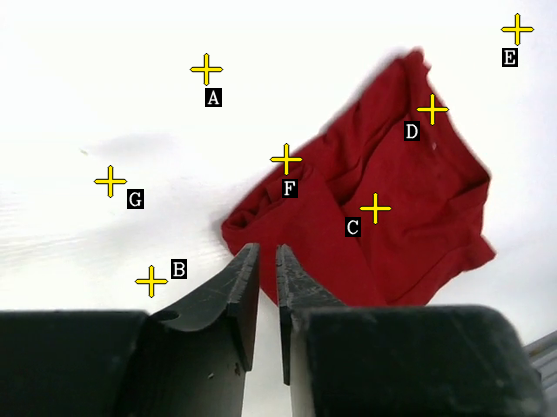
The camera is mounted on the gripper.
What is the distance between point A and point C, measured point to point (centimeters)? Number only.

19.2

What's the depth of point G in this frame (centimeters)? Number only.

23.9

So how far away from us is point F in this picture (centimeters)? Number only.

29.4

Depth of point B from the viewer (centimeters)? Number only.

26.4

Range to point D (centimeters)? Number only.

33.8

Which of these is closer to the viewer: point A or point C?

point A

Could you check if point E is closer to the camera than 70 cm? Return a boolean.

true

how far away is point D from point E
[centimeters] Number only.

16.9

